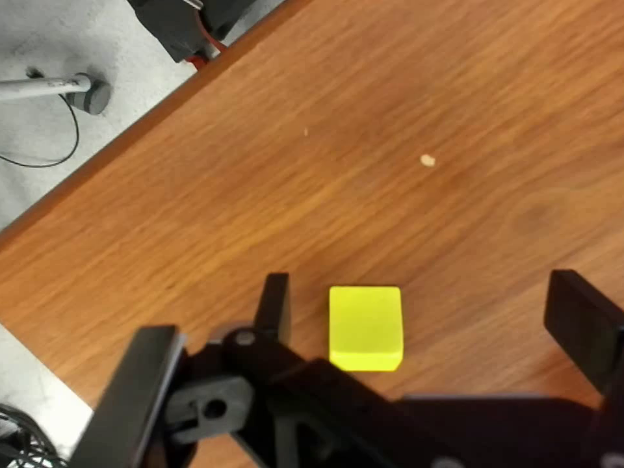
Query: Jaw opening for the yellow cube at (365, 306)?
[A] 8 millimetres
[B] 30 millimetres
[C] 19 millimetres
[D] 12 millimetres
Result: B
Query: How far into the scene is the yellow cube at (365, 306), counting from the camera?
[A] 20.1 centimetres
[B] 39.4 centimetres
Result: A
